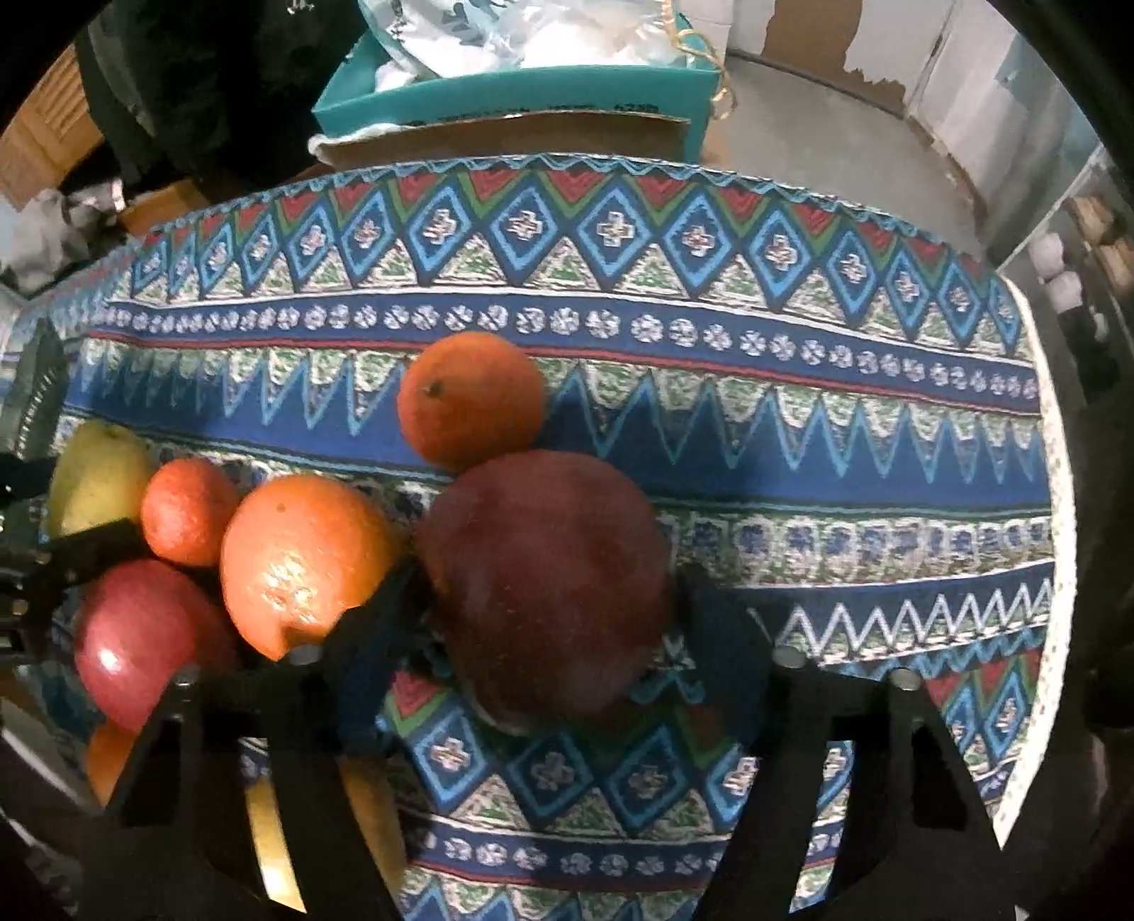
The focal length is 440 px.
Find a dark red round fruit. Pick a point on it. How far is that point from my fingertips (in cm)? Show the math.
Where the fingertips would meet: at (552, 579), depth ≈ 12.9 cm
Dark red round fruit: at (546, 581), depth ≈ 8.9 cm
Ahead = object depth - fingertip depth = 8.9 - 12.9 = -4.0 cm
Right of the fingertips ≈ -0.1 cm
Down from the fingertips ≈ -1.1 cm
Straight-line distance = √(ahead² + right² + down²) = √((-4.0)² + (-0.1)² + (-1.1)²) = 4.1 cm
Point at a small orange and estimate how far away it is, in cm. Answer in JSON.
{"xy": [472, 400], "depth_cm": 12.0}
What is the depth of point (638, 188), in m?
0.158
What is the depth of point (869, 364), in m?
0.148
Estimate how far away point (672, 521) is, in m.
0.148
